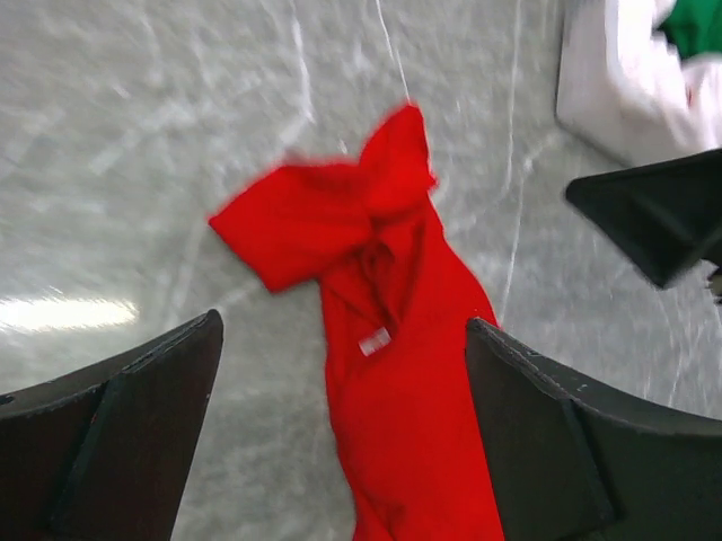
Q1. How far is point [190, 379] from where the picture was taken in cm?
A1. 12.2

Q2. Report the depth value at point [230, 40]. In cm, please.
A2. 36.8

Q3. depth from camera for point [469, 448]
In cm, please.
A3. 36.7

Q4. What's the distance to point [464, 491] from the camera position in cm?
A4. 35.5

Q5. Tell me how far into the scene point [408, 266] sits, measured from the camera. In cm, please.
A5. 35.3

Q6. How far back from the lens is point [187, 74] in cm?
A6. 34.6

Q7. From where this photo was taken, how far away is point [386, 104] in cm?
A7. 42.8

